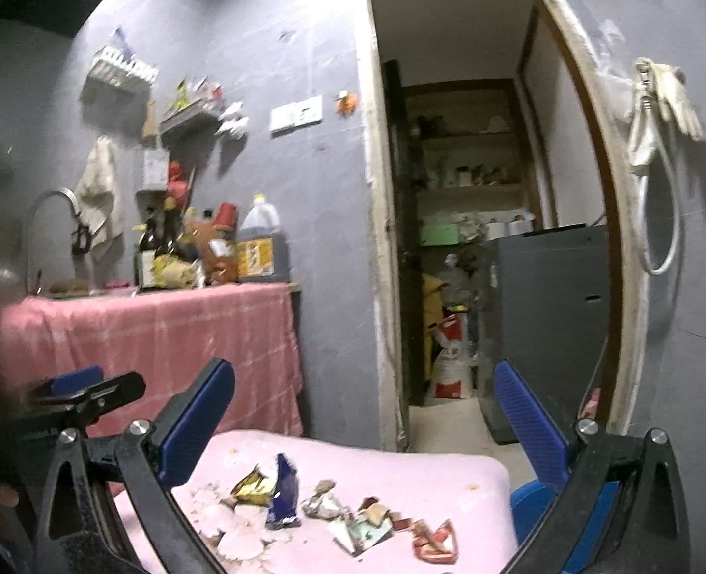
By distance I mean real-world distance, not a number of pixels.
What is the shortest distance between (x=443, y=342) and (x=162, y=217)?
1458 millimetres

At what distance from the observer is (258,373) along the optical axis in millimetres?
606

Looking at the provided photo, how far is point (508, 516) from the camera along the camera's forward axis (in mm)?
227

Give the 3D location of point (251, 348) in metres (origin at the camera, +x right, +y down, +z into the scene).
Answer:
(-0.210, 0.129, 0.594)

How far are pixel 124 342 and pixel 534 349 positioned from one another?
118.5 centimetres

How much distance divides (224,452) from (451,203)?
6.281ft

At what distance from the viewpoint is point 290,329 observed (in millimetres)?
746

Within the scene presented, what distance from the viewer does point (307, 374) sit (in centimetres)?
83.4

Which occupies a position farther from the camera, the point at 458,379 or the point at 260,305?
the point at 458,379

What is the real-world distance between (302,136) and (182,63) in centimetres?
77.1

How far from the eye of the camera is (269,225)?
0.78 m

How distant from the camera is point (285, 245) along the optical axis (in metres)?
0.81

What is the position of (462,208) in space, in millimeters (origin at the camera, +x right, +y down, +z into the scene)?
(731, -519, 1879)

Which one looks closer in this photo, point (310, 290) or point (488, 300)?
point (310, 290)

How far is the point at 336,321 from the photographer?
0.80m

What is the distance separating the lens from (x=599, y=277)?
87.9 centimetres

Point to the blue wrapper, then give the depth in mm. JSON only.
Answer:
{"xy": [283, 492], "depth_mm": 274}

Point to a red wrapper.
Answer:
[434,536]

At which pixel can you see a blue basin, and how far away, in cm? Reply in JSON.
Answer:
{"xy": [537, 497], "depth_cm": 33.7}

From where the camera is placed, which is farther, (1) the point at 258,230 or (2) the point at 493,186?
(2) the point at 493,186
